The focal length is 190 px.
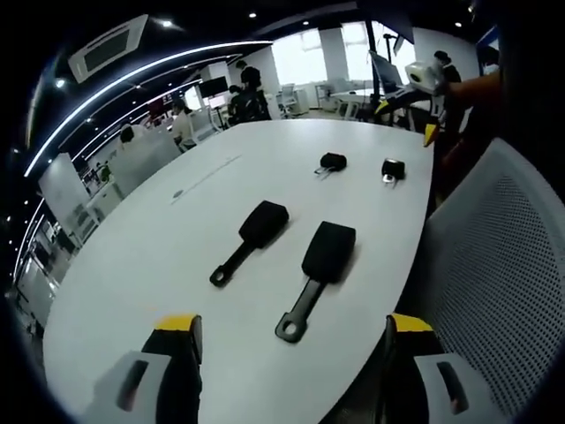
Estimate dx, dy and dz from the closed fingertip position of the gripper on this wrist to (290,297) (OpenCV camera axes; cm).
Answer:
(-0.5, 3.1, 10.3)

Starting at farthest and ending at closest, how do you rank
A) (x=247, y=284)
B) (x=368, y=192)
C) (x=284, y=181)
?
(x=284, y=181) → (x=368, y=192) → (x=247, y=284)

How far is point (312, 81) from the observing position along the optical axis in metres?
3.482

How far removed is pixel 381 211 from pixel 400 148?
0.296 metres

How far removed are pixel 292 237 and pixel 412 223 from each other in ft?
0.649

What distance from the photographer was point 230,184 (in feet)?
1.460

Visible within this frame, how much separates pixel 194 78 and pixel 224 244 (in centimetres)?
590.1

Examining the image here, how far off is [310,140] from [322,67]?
4.234 metres

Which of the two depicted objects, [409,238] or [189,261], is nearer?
[409,238]

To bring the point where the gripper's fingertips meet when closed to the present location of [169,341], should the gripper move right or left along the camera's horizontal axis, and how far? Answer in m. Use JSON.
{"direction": "left", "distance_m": 0.063}

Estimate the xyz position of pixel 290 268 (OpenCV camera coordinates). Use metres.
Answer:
(-0.001, 0.060, 0.247)

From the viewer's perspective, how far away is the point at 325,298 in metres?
0.210

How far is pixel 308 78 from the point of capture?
345.3 cm

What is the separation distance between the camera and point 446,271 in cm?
15.7

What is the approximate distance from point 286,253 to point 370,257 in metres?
0.119

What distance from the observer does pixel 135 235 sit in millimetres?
386

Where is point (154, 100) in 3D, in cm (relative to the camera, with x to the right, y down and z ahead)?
(-364.5, -331.1, 314.2)

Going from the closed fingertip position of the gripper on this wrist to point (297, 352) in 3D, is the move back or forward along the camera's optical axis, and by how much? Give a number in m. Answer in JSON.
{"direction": "forward", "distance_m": 0.053}

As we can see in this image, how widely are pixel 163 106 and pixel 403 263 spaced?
18.154 feet

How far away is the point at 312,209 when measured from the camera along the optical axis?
1.057 feet

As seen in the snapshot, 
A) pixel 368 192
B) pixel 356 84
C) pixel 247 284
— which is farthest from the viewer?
pixel 356 84

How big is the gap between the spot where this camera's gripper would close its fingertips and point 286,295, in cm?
11.0

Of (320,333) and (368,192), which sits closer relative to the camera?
(320,333)

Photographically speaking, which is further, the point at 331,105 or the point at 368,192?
the point at 331,105

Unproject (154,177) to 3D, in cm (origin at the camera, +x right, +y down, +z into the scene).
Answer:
(-65.4, -22.5, 69.4)

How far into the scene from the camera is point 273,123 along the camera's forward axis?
811 millimetres

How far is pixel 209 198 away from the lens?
0.419 metres
